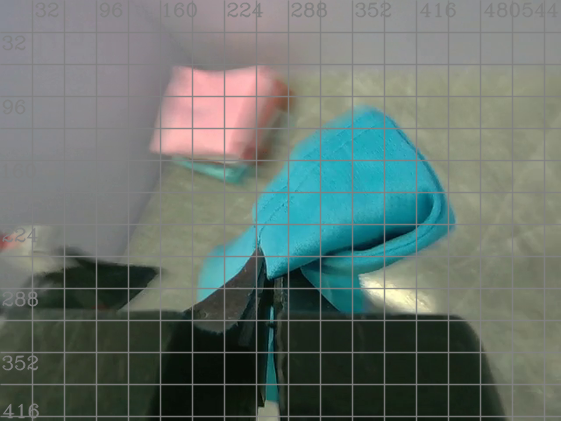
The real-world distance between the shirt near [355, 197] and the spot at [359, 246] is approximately 17 mm.
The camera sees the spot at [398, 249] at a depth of 111 mm.
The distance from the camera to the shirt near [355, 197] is 112 mm.
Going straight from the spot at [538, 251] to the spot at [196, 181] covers 639 mm.
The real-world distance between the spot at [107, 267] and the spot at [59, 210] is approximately 397 mm.
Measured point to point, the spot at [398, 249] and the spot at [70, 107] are 803 mm apart.
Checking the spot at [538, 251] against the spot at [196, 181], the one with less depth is the spot at [538, 251].
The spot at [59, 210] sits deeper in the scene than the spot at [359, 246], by 617 mm.
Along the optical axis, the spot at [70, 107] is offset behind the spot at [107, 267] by 271 mm.
